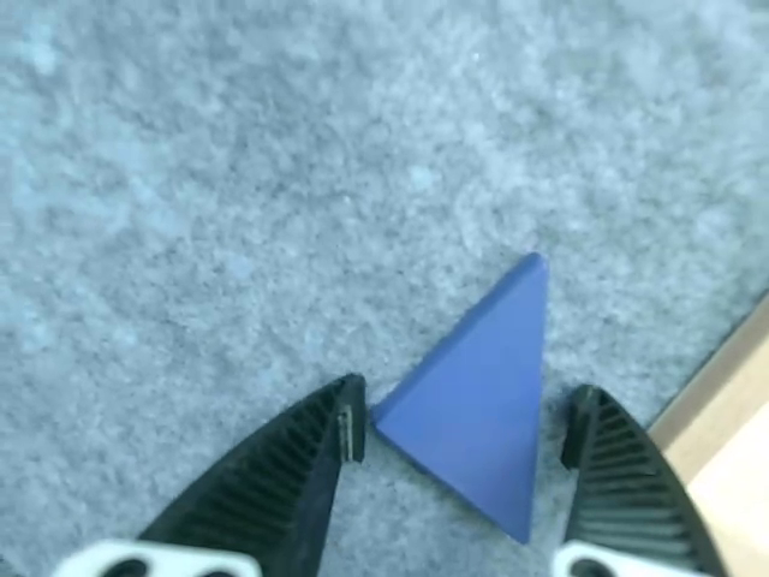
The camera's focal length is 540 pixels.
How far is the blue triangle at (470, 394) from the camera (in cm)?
11.2
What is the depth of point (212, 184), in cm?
11.1
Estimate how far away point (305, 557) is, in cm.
8.8
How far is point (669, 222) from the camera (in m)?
0.106
